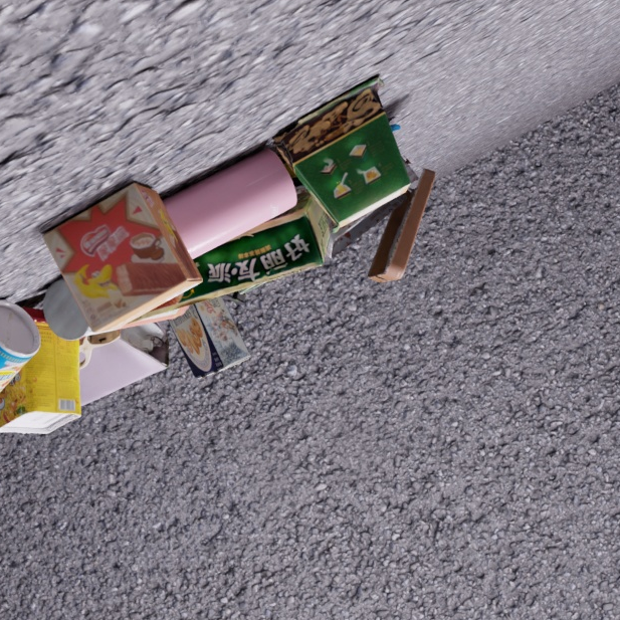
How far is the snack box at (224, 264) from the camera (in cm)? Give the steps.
Edge pixels: (138, 319), (320, 205)
Physical size: about 23.2 cm
Size in pixels = sqrt((320 - 138)^2 + (319 - 205)^2) = 215 px
Focal length: about 920 px
Depth = focal length * physical size / size in pixels = 920 * 23.2 / 215 = 99.3 cm
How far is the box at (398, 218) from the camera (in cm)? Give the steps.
Edge pixels: (425, 168), (388, 281)
Physical size: about 14.7 cm
Size in pixels = sqrt((425 - 388)^2 + (281 - 168)^2) = 119 px
Depth = focal length * physical size / size in pixels = 920 * 14.7 / 119 = 113.6 cm
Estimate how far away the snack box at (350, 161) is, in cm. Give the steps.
Edge pixels: (274, 143), (381, 80)
Physical size: about 12.2 cm
Size in pixels = sqrt((381 - 274)^2 + (143 - 80)^2) = 124 px
Depth = focal length * physical size / size in pixels = 920 * 12.2 / 124 = 90.5 cm
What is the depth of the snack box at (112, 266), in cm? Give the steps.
Edge pixels: (66, 285), (174, 224)
Physical size: about 10.6 cm
Size in pixels = sqrt((174 - 66)^2 + (285 - 224)^2) = 124 px
Depth = focal length * physical size / size in pixels = 920 * 10.6 / 124 = 78.6 cm
